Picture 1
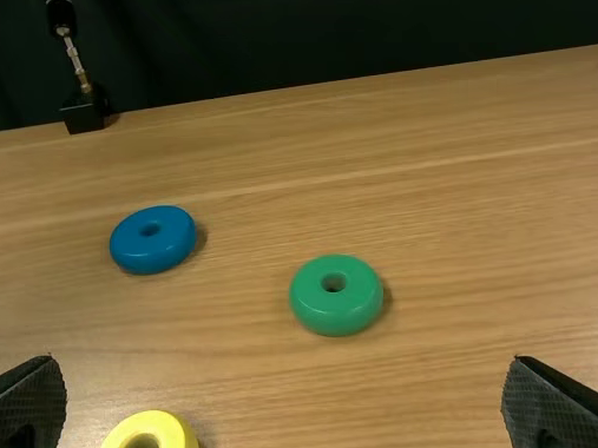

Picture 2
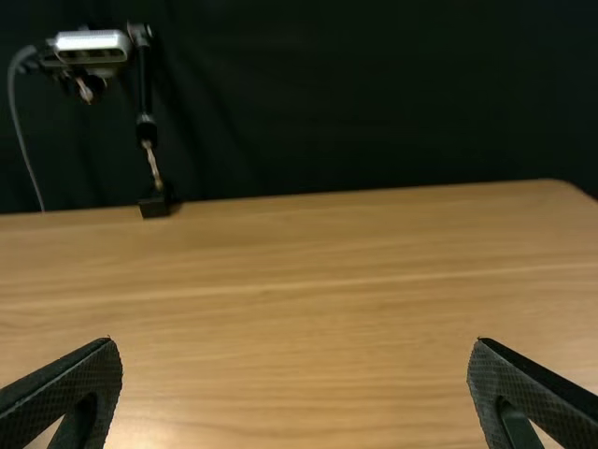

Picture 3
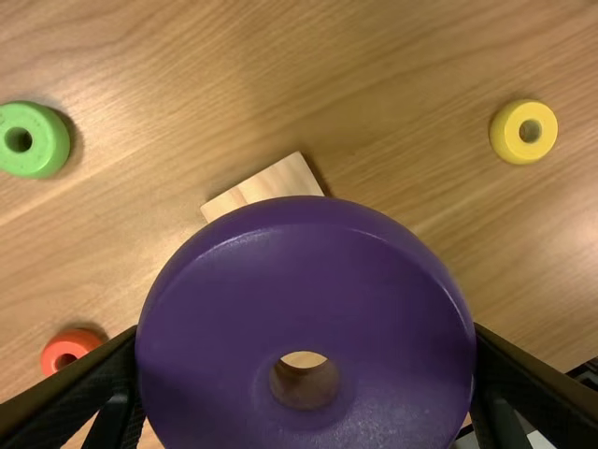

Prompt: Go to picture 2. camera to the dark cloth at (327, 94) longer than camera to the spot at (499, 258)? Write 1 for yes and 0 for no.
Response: 1

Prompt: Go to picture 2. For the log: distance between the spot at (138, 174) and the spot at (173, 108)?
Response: 15.6 centimeters.

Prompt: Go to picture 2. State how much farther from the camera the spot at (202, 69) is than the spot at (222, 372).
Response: 30.3 centimeters.

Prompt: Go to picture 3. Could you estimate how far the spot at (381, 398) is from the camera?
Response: 7.1 centimeters.

